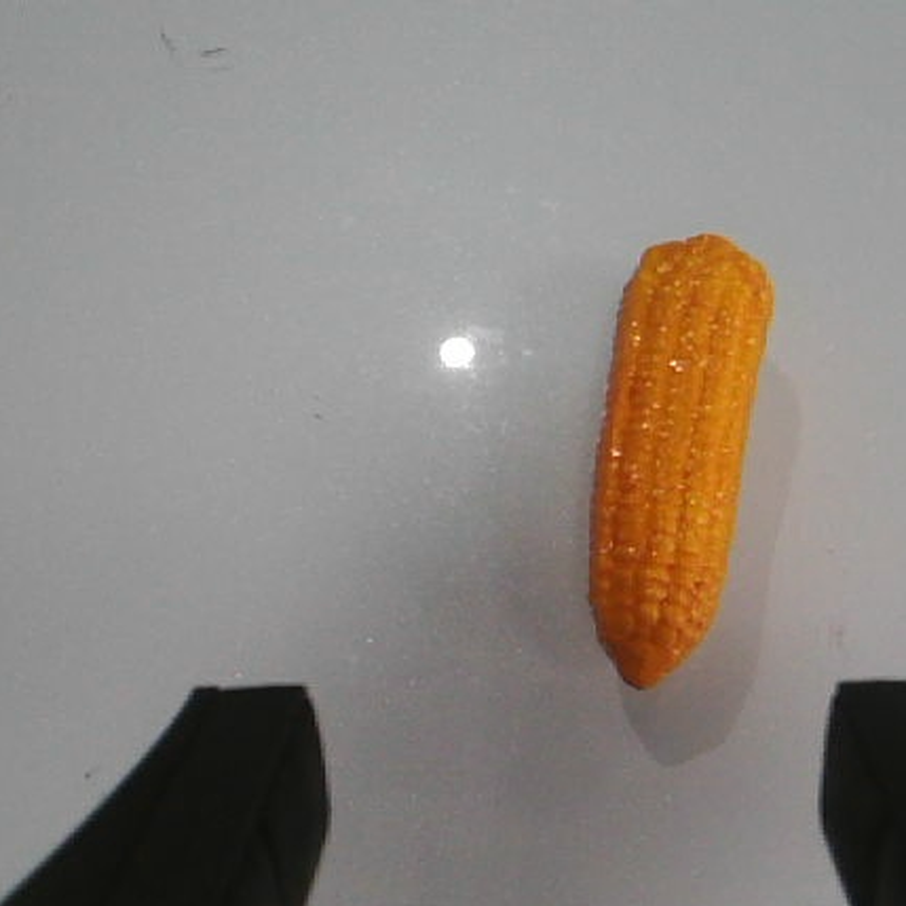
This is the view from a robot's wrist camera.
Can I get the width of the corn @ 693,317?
about 0.040 metres
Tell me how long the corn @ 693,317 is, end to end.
about 0.135 metres
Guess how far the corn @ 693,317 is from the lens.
about 0.300 metres
